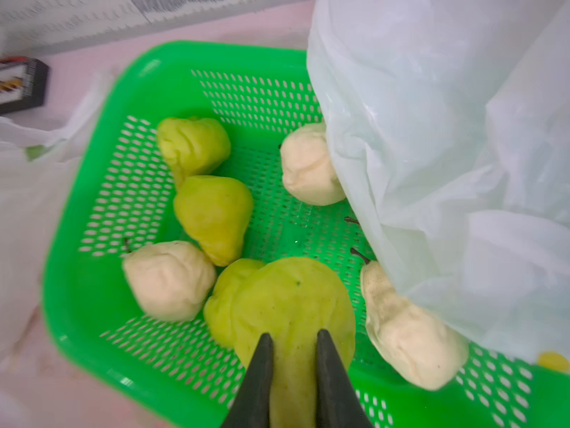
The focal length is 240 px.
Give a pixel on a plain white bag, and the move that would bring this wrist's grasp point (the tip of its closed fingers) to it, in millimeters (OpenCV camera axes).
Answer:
(488,167), offset (100, -71, 23)

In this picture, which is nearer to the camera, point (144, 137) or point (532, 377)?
point (532, 377)

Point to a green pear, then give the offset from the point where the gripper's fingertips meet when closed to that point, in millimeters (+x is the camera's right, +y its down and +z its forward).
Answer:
[293,297], offset (1, -16, 5)

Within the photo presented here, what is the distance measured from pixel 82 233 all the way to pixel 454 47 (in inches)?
12.31

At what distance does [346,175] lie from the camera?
16.7 centimetres

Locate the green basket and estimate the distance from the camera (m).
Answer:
(73, 297), 0.215 m

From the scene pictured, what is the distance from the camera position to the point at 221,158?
0.842ft

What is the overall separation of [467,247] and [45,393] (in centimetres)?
46.7

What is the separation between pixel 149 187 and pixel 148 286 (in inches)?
4.12

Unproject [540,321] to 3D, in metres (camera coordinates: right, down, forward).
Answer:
(0.124, 0.048, 0.114)

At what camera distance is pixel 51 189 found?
31.1cm

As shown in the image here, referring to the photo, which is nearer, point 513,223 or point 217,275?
point 513,223

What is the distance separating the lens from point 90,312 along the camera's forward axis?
21.8 cm

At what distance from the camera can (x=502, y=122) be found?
0.116 metres

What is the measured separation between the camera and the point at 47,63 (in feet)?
1.324

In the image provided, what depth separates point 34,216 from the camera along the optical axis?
0.297 metres

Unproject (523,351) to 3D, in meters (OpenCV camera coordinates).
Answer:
(0.115, 0.062, 0.114)

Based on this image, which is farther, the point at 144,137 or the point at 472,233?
the point at 144,137

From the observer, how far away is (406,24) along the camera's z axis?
5.71 inches

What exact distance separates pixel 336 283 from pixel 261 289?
0.034 metres
